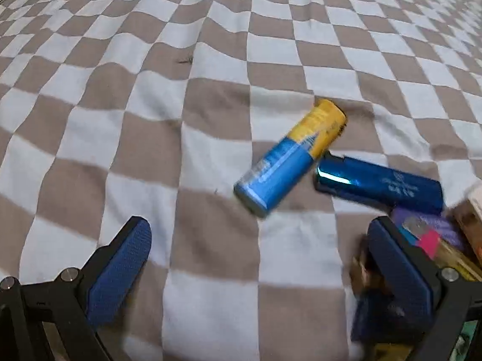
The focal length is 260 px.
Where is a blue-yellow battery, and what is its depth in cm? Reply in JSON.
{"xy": [265, 184], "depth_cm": 11.7}
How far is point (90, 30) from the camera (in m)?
0.181
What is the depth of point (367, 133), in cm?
15.0
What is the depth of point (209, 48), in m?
0.179
